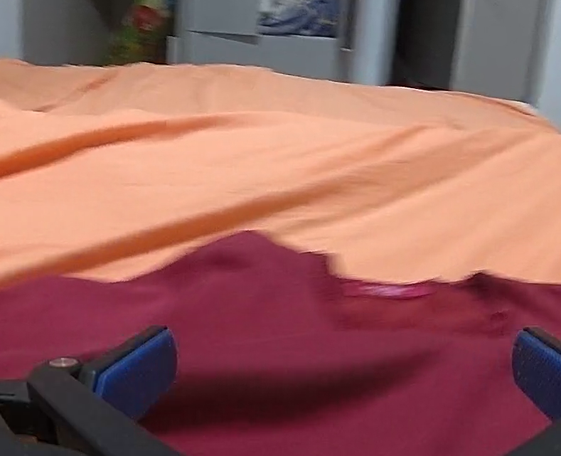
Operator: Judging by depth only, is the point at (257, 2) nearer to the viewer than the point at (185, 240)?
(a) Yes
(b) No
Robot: b
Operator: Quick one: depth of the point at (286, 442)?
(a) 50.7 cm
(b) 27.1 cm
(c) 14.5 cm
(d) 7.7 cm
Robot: b
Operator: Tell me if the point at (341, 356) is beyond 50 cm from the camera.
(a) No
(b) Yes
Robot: a
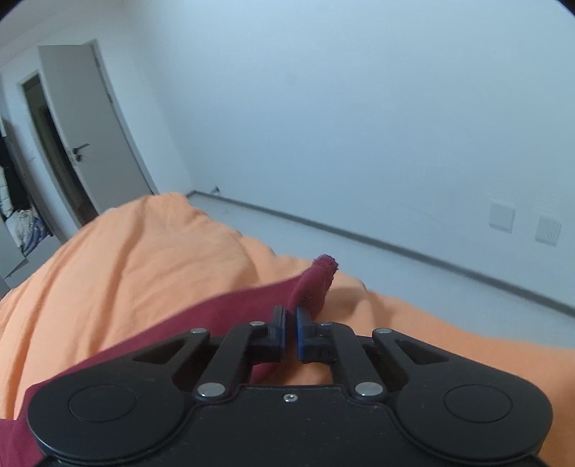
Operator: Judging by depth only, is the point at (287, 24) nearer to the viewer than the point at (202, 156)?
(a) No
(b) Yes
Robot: b
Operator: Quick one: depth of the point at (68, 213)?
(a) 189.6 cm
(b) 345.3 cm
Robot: a
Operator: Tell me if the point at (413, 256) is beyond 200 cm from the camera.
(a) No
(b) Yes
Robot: a
